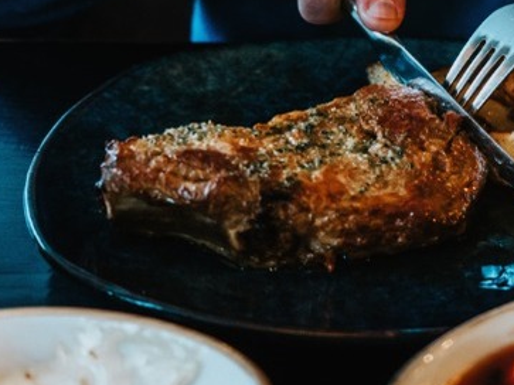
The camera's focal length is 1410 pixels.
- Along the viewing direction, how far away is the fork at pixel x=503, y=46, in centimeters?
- 61.6cm
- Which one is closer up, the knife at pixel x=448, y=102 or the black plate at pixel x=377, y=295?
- The black plate
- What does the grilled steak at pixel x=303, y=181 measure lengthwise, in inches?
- 6.0in
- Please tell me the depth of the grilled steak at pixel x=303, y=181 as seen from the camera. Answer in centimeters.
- 56.1cm
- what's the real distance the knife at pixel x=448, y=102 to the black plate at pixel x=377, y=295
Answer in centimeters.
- 11.7cm
